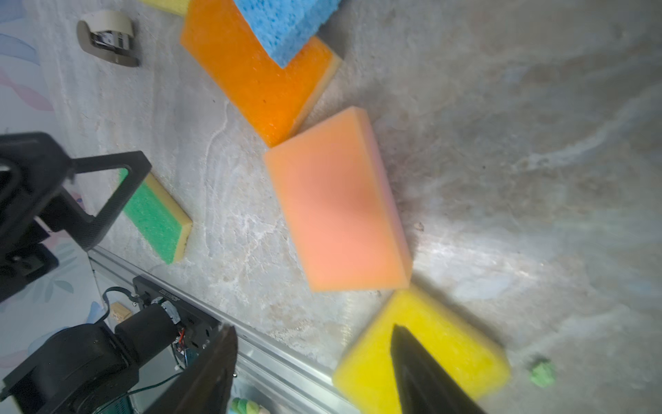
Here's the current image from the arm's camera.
The peach sponge located at (336, 200) is at a depth of 14.1 cm.
Measured from the camera, the spot at pixel (581, 33) is 9.8 cm away.
The spot at pixel (435, 331) and the peach sponge located at (336, 200) sit about 9.8 cm from each other.
By my estimate, the spot at pixel (439, 123) is 13.0 cm from the camera.
Of the spot at pixel (295, 396) and the spot at pixel (478, 143), the shallower in depth is the spot at pixel (478, 143).
In this photo, of the spot at pixel (375, 400) and the spot at pixel (435, 331), the more distant one is the spot at pixel (375, 400).
The segment joining the spot at pixel (547, 128) and the spot at pixel (375, 400) has a length of 20.1 cm.
Relative to the camera, the spot at pixel (547, 128) sits at a depth of 11.0 cm.
